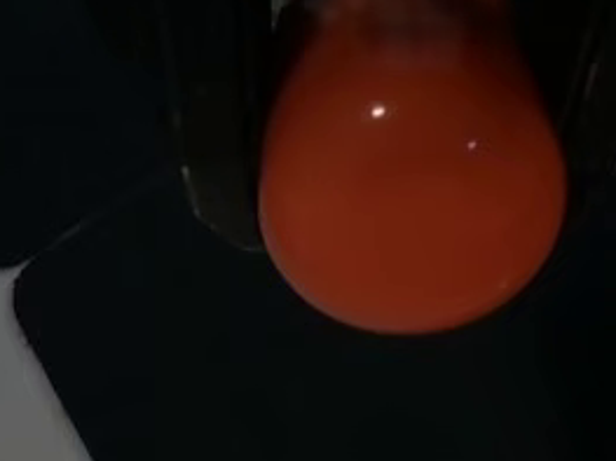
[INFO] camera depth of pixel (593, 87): 8 cm.
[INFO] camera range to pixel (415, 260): 8 cm.
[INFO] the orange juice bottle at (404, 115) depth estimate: 7 cm.
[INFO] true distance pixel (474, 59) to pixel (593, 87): 1 cm.
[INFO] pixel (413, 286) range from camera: 8 cm.
